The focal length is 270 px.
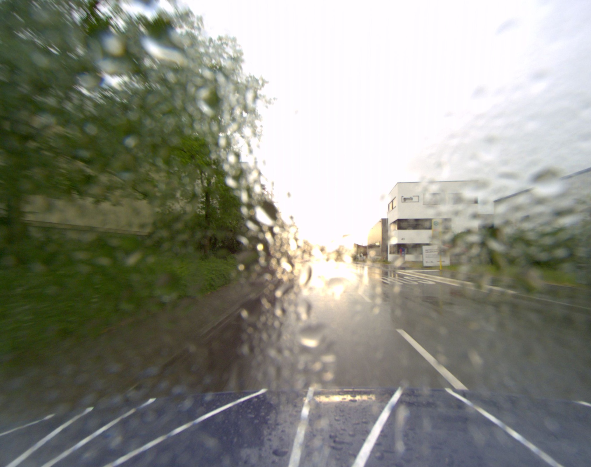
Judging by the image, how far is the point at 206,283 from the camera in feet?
33.6

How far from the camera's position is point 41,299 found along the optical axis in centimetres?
441

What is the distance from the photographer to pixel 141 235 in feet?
47.5

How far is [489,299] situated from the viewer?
900 centimetres

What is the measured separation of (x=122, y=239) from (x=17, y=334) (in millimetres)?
7743

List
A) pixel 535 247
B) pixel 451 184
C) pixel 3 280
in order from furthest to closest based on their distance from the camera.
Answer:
1. pixel 451 184
2. pixel 535 247
3. pixel 3 280

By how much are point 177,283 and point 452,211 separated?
40.1 meters

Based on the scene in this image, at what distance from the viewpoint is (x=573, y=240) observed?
1107 cm

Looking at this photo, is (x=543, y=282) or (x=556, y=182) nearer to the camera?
(x=543, y=282)

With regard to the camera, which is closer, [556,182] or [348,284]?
[348,284]

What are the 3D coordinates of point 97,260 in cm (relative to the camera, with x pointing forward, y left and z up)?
(818, 579, -82)

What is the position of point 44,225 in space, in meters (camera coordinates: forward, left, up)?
(9.88, 8.65, 0.23)

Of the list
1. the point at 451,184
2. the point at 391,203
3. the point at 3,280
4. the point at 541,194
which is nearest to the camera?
the point at 3,280

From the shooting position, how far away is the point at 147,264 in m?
8.61

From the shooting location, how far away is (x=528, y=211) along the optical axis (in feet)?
63.4

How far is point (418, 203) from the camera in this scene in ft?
128

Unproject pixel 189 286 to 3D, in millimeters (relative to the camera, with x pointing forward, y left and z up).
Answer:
(8828, 3431, -1769)

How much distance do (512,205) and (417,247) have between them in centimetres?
1798

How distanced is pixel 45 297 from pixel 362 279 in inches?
549

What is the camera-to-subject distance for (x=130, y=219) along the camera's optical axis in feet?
45.2

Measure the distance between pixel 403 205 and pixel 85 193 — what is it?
3980 cm

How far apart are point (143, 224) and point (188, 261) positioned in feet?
12.1

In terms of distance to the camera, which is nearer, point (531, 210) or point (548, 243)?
point (548, 243)
